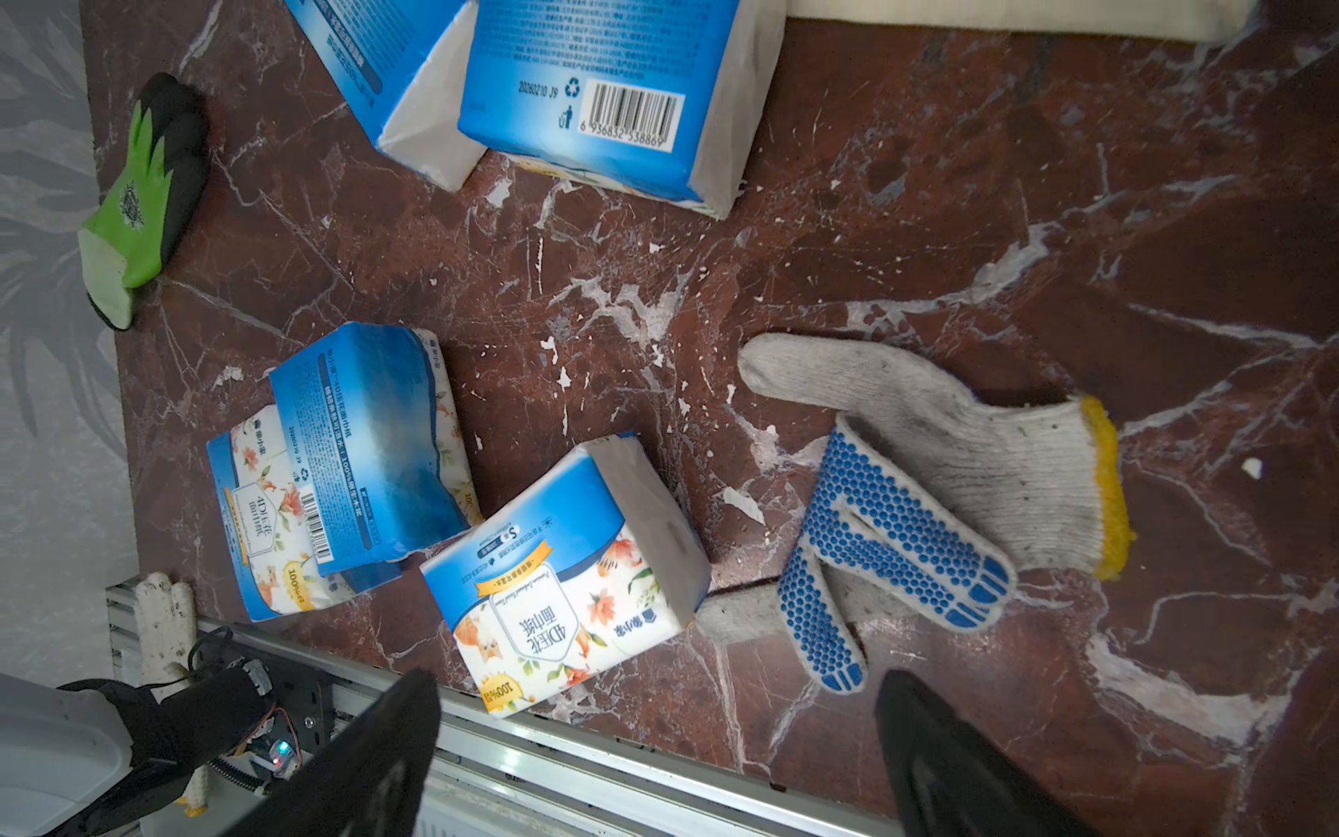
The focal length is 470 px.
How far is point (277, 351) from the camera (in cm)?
41.5
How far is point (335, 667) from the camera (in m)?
0.415
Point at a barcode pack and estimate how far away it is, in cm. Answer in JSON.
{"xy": [341, 472], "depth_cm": 28.1}
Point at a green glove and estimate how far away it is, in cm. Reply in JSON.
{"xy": [132, 231], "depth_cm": 45.9}
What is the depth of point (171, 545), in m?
0.512
